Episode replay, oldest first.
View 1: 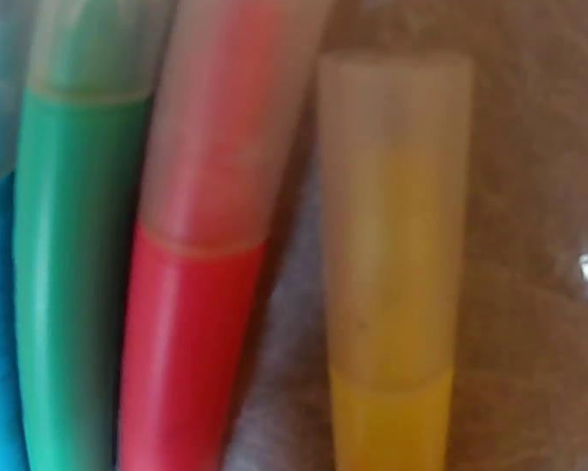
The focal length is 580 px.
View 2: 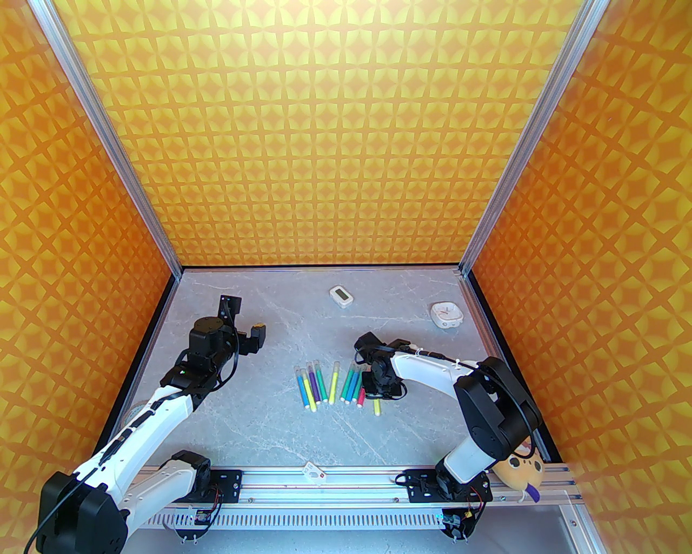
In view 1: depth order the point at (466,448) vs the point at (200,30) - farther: the point at (466,448)
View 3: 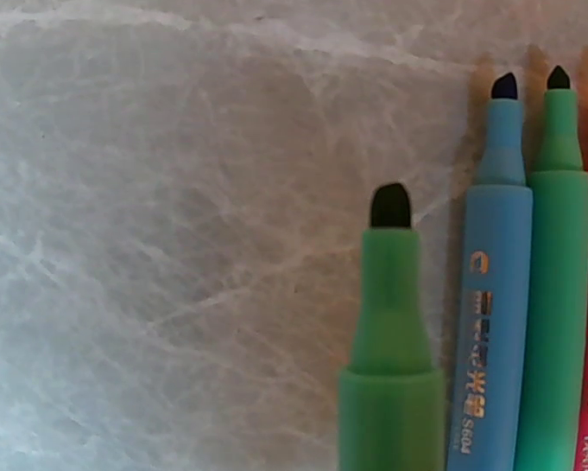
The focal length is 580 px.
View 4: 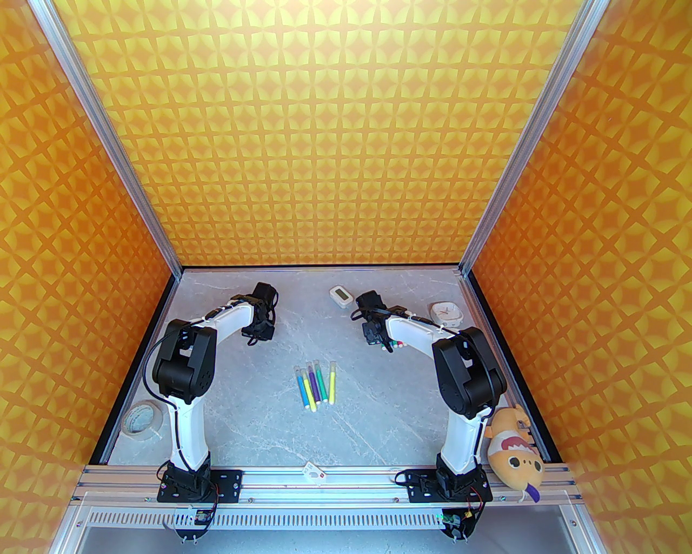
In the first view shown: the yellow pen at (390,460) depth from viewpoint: 0.067 metres
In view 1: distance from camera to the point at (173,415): 0.071 metres
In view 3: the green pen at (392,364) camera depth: 0.072 metres
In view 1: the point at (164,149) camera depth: 0.059 metres
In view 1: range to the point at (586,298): 0.067 metres
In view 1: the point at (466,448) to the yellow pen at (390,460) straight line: 0.020 metres
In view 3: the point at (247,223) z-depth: 0.122 metres
